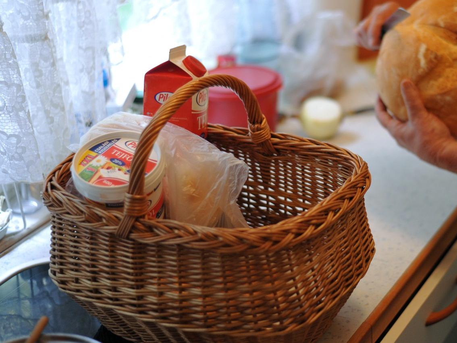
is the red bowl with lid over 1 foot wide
No.
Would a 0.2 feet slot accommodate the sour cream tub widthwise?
No.
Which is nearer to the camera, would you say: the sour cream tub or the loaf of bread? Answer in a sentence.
The sour cream tub is closer.
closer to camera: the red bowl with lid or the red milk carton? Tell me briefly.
Should be the red milk carton.
